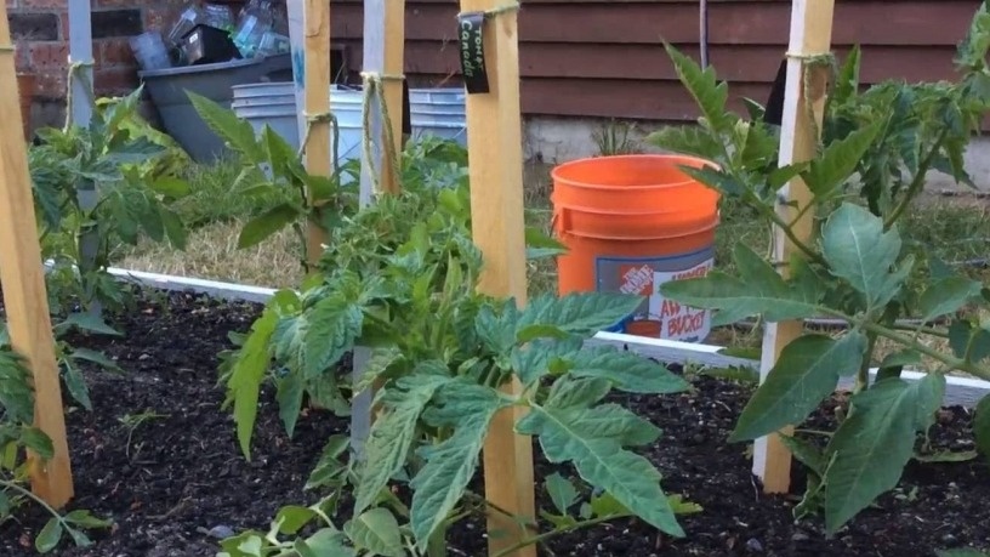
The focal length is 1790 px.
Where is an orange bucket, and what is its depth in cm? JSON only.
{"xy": [636, 234], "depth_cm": 316.6}
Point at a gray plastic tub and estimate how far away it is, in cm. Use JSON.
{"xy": [210, 89], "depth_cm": 496.5}
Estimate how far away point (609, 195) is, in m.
3.148
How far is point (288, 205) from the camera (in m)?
2.513
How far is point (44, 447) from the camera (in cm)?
235.9
